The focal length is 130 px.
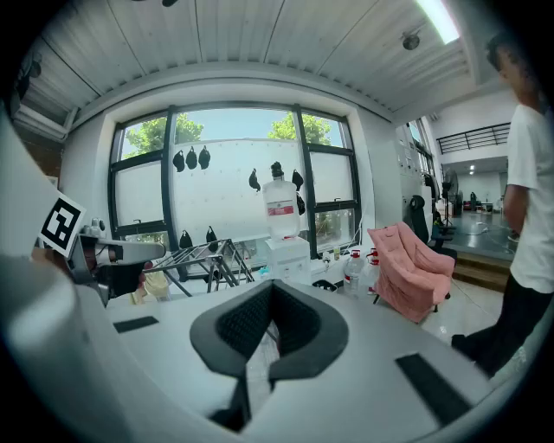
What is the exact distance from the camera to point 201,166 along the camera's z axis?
1.33m

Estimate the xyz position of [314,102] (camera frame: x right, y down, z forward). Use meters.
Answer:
(0.582, -1.638, 1.451)

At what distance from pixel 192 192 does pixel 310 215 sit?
144.6 cm

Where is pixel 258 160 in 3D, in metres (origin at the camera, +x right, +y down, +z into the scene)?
(-0.184, -0.694, 1.501)

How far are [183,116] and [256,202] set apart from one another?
151.2 centimetres

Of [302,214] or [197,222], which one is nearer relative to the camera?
[197,222]

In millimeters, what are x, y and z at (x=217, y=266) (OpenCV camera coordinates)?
(-298, 258, 643)

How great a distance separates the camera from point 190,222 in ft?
4.44

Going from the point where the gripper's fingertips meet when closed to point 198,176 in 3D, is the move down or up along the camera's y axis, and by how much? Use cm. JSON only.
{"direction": "up", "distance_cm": 52.1}

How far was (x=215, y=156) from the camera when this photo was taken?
4.503 feet

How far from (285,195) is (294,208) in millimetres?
123

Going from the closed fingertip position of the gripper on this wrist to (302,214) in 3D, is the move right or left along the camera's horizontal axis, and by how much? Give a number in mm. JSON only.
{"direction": "right", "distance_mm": 378}

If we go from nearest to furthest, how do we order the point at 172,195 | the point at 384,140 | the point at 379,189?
the point at 172,195 < the point at 379,189 < the point at 384,140

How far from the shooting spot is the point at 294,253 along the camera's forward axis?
3.045 feet

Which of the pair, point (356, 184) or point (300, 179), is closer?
point (300, 179)

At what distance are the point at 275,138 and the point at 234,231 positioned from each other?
4.257 feet

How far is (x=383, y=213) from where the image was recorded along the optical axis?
1454 millimetres

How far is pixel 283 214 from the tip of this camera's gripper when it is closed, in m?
0.83

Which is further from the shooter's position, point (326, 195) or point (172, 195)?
point (326, 195)

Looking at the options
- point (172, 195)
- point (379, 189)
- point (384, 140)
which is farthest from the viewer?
point (384, 140)

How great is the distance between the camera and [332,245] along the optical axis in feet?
6.21

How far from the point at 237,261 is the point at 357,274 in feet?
4.24

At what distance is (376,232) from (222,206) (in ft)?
5.22

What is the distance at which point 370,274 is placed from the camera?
3.544 ft

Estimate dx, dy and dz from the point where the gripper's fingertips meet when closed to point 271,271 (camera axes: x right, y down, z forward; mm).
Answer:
(-12, 387, 921)

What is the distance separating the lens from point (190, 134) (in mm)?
1275

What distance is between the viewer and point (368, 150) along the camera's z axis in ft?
5.02
